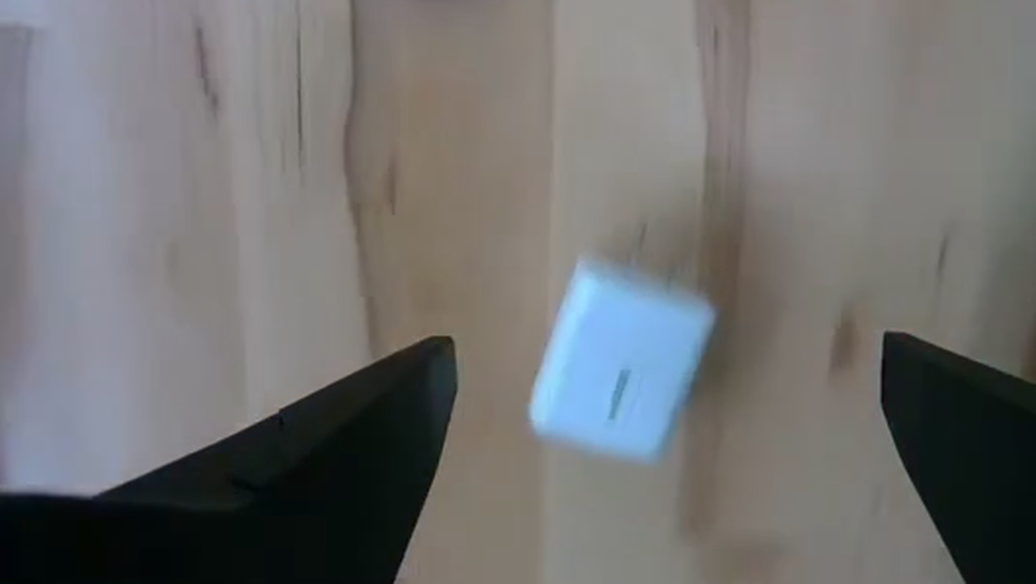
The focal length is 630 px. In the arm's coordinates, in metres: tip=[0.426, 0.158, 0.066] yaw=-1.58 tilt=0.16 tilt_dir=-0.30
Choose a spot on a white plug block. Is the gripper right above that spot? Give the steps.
White plug block: pixel (635, 323)
Spot straight below the gripper: (644, 285)
Offset right in the image ≈ -0.003 m
Offset up in the image ≈ -0.009 m
Image right, in the arm's axes = (cos(yaw), sin(yaw)) = (cos(-1.58), sin(-1.58)) = (-0.009, -1.000)
Image up, in the arm's axes = (-sin(yaw), cos(yaw)) = (1.000, -0.009)
Move = offset right × image right + offset up × image up = -0.003 × (-0.009, -1.000) + (-0.009) × (1.000, -0.009) = (-0.009, 0.003) m
Goal = tip + move = (0.426, 0.158) + (-0.009, 0.003) = (0.417, 0.161) m
Length of the move = √((-0.009)² + 0.003²) = 0.009 m
Lined up (within 0.02 m)? 0.009 < 0.02, so yes
